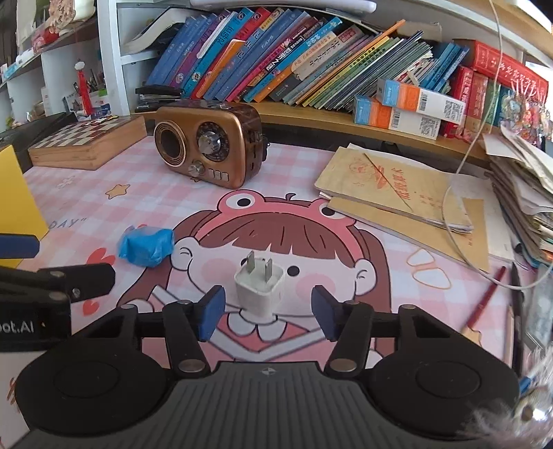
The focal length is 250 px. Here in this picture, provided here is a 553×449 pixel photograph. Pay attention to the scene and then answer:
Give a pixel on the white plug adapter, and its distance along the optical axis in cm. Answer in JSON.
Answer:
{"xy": [260, 288], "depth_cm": 15.1}

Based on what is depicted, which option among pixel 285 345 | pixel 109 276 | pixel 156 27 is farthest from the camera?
pixel 156 27

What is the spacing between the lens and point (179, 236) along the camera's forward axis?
0.225 metres

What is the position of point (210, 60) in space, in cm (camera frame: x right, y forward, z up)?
(-10.5, 40.3, 31.9)

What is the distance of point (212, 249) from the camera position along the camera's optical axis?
21.3cm

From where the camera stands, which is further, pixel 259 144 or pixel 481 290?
pixel 259 144

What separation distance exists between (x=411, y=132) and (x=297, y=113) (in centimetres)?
19.1

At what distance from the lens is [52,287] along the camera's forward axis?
0.075m

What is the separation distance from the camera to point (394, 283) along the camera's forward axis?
18.2 cm

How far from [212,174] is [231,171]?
25 mm

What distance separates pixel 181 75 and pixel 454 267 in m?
0.544

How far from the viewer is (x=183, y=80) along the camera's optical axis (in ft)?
1.443

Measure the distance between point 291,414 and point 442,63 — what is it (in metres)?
0.504

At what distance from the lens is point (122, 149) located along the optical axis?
0.389 metres

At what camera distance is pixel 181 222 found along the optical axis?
23.9 centimetres

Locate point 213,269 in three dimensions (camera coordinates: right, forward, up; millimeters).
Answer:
(-41, 196, -31)

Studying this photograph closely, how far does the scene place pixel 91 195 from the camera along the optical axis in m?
0.284

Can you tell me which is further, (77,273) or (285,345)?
(285,345)
